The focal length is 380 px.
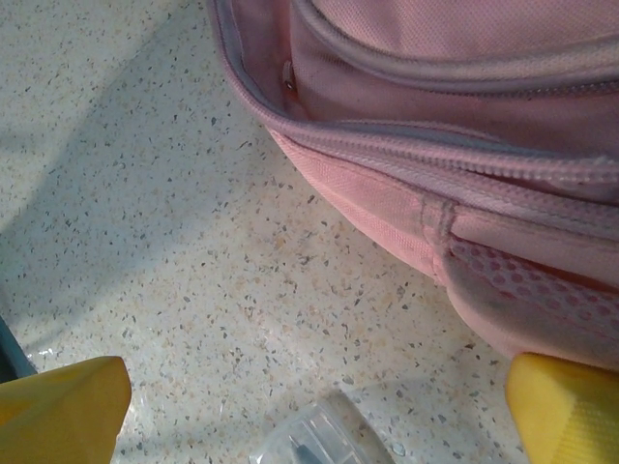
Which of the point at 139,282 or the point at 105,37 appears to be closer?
the point at 139,282

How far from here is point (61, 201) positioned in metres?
0.245

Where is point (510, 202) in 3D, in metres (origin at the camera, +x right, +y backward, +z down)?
(0.045, -0.085, -0.008)

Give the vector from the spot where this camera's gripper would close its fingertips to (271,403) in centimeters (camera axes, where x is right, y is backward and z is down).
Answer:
(-1.9, -7.1, 3.8)

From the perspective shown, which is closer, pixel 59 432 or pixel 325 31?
pixel 59 432

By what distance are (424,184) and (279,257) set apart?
0.090 metres

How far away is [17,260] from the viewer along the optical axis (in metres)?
0.258

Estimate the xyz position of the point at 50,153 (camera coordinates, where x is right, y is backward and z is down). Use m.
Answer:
(-0.178, -0.256, -0.057)

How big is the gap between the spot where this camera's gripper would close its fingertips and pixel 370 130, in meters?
0.064

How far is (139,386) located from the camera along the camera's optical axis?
197mm

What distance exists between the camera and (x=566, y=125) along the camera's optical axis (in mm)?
97

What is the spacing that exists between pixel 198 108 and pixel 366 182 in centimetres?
13.5

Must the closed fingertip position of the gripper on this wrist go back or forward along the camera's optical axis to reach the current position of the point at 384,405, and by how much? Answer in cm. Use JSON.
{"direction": "forward", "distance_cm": 5.1}

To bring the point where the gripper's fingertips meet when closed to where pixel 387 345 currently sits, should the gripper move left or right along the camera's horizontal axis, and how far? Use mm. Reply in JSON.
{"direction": "right", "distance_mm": 28}

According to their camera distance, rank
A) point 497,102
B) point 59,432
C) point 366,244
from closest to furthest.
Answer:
1. point 59,432
2. point 497,102
3. point 366,244

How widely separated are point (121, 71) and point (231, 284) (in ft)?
0.522

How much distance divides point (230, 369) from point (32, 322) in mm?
159

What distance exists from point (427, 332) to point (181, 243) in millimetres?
128

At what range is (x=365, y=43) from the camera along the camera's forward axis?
4.47 inches

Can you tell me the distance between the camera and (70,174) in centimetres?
24.4

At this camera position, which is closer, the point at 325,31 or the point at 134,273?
the point at 325,31

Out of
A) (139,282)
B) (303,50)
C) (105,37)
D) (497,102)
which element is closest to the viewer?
(497,102)

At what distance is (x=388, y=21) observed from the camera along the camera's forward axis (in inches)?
4.22

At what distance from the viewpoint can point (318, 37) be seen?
0.124m

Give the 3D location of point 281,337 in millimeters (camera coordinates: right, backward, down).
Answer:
(-13, -165, 45)

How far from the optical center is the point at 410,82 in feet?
0.366

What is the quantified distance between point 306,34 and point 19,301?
256 millimetres
